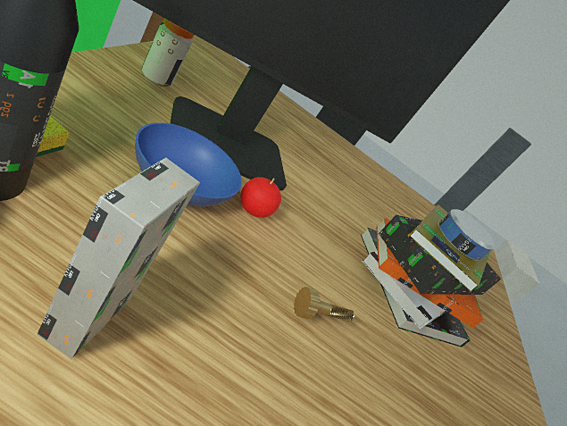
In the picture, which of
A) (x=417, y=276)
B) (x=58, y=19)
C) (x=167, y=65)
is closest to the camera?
(x=58, y=19)

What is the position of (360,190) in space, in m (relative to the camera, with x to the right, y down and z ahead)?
(0.170, -0.049, 0.990)

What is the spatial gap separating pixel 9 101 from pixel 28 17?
0.075 m

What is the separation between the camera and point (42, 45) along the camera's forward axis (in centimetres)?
35.8

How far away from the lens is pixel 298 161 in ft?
3.024

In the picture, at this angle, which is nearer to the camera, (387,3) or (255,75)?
(387,3)

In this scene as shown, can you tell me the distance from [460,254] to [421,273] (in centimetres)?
7.7

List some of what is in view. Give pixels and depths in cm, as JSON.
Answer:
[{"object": "jar", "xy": [166, 54], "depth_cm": 78.1}, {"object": "box", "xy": [115, 254], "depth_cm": 30.9}, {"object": "book", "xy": [446, 252], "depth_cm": 65.6}, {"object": "monitor", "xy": [324, 62], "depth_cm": 72.4}]

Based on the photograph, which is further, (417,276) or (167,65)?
(167,65)

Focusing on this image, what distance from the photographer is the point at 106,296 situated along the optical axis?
329 millimetres

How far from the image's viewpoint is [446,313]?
0.745m

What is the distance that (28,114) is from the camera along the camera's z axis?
15.55 inches

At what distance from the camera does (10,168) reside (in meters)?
0.425

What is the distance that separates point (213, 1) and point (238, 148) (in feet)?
0.791

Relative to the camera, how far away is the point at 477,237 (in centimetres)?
67.2

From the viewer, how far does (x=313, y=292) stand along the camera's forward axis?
0.557 metres

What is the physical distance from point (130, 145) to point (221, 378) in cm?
36.3

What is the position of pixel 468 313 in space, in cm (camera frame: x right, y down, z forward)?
(29.0, 15.8, 70.2)
